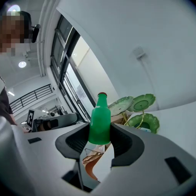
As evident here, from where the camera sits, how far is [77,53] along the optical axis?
1.23m

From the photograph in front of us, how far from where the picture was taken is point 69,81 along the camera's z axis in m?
2.04

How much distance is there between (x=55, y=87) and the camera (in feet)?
10.82

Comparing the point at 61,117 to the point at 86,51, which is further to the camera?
the point at 86,51

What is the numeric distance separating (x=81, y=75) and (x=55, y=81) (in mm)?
3009

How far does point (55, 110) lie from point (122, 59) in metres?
4.72

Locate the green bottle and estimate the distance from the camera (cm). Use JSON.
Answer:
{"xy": [100, 114], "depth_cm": 9.4}

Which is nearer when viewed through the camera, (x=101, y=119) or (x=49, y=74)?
(x=101, y=119)

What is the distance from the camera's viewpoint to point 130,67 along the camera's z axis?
0.44 metres

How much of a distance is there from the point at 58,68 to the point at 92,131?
286.2cm

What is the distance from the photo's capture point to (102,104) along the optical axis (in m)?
0.10

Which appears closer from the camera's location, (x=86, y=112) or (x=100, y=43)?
(x=100, y=43)

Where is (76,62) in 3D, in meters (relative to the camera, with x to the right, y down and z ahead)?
(-0.609, -0.979, 1.398)

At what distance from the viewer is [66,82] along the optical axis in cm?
221.4

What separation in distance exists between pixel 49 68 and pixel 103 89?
4613 mm

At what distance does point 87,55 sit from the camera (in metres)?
1.04

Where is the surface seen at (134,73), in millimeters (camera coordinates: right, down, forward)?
(324, -225, 438)

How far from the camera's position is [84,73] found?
137.5 cm
